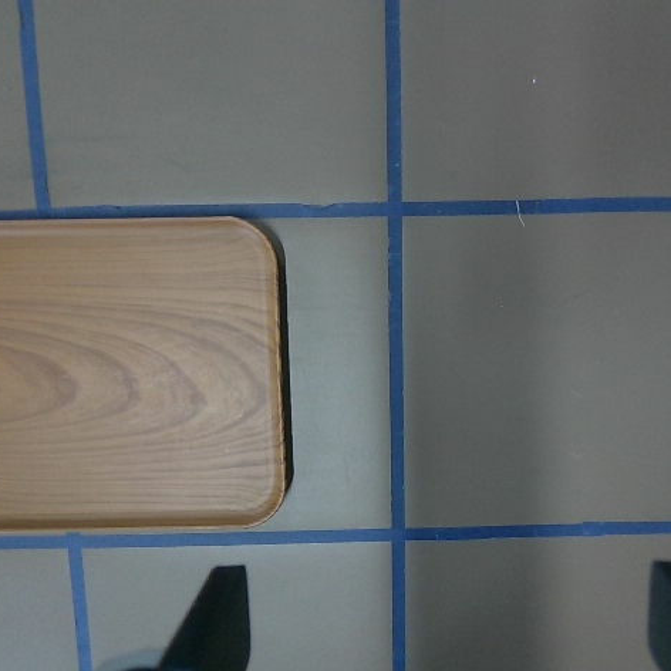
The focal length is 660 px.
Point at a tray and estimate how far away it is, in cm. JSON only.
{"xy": [110, 366], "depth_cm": 47.1}
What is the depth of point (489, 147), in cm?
45.4
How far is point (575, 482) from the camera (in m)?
0.492
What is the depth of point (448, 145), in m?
0.453
